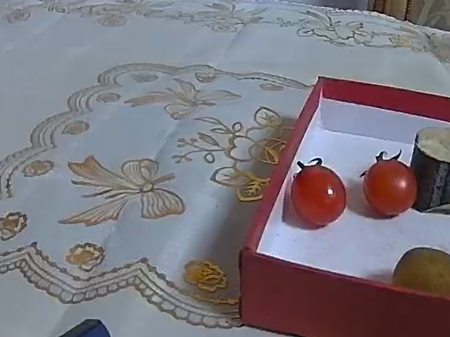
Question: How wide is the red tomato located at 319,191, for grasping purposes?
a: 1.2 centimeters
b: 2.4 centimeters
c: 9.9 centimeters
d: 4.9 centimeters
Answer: b: 2.4 centimeters

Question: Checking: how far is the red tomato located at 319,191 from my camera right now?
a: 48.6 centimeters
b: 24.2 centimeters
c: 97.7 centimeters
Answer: b: 24.2 centimeters

